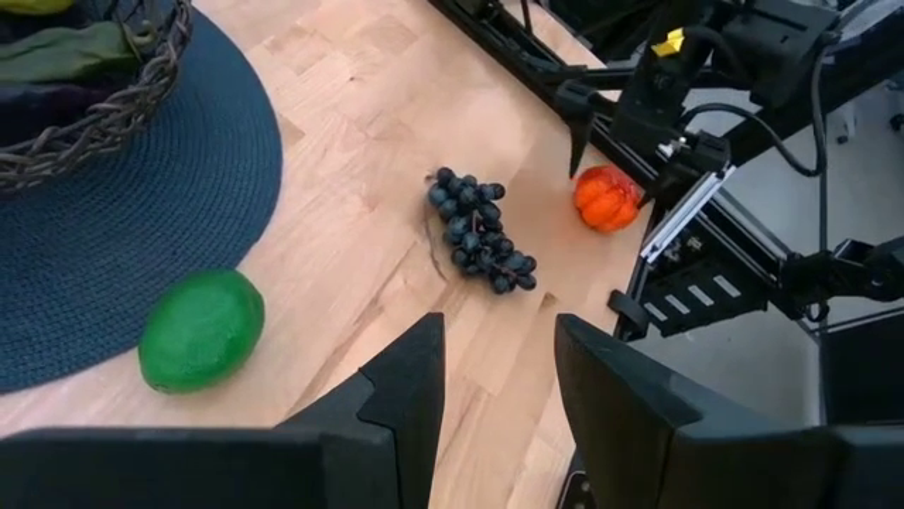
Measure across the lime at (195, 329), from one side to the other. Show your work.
Real span ≈ 6.2 cm
Opposite edges: (162, 296), (235, 369)
Span in pixels = √((235 - 162)² + (369 - 296)²) = 103 px
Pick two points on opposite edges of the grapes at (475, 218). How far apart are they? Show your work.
Real span ≈ 12.1 cm
Opposite edges: (456, 174), (508, 292)
Span in pixels = √((508 - 456)² + (292 - 174)²) = 129 px
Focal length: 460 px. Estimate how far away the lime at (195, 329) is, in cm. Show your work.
Depth = focal length · real span / span in pixels = 460 · 6.2 / 103 = 27.7 cm
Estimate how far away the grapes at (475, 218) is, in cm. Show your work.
Depth = focal length · real span / span in pixels = 460 · 12.1 / 129 = 43.1 cm
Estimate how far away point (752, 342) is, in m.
2.154
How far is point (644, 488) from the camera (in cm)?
6.5
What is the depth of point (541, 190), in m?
0.539
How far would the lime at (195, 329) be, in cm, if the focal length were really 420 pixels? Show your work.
Depth = focal length · real span / span in pixels = 420 · 6.2 / 103 = 25.3 cm
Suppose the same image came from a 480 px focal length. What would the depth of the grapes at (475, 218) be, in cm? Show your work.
Depth = focal length · real span / span in pixels = 480 · 12.1 / 129 = 45.0 cm
